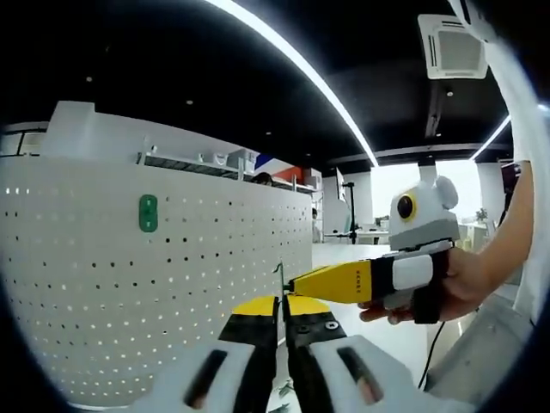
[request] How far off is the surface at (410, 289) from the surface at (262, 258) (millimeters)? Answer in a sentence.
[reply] The actual distance between the surface at (262, 258) and the surface at (410, 289) is close to 266 millimetres.
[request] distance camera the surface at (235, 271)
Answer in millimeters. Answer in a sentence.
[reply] Relative to the camera, the surface at (235, 271) sits at a depth of 279 millimetres.
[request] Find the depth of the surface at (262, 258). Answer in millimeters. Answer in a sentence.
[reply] The depth of the surface at (262, 258) is 331 millimetres.
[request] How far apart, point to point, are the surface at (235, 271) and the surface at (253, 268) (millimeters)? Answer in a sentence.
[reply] The straight-line distance between the surface at (235, 271) and the surface at (253, 268) is 43 millimetres.
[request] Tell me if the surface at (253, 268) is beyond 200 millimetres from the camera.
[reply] Yep.
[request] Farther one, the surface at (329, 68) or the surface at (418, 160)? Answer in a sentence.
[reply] Measured from the camera, the farther of the surface at (329, 68) and the surface at (418, 160) is the surface at (418, 160).
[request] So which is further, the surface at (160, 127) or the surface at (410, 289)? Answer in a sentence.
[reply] Seen from the camera, of the surface at (160, 127) and the surface at (410, 289) the further one is the surface at (160, 127).
